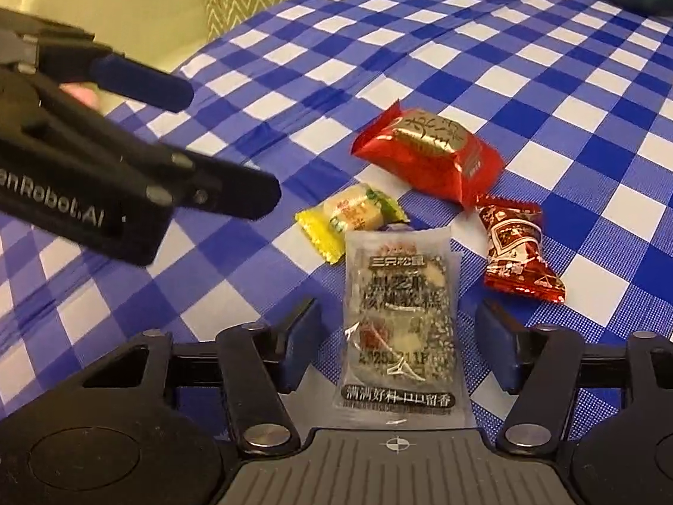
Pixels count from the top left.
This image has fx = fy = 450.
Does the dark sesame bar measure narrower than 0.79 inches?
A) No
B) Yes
A
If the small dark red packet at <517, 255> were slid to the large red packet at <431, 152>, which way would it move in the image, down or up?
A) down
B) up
B
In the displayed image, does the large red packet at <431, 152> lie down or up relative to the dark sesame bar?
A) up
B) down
A
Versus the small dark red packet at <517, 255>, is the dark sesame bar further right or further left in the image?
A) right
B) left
B
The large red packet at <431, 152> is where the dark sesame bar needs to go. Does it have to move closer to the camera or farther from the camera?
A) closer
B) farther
B
